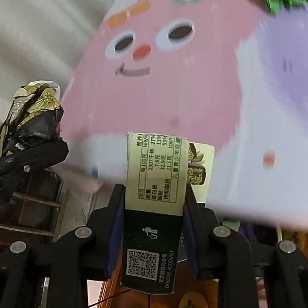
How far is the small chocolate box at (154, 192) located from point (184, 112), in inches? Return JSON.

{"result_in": 6.2}

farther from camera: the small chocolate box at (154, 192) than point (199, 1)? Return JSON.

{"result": false}

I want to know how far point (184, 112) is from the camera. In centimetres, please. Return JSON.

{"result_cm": 24.5}

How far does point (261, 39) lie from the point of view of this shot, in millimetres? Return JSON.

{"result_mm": 222}

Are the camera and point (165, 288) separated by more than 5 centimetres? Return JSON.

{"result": true}

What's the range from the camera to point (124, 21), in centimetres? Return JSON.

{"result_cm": 38.4}

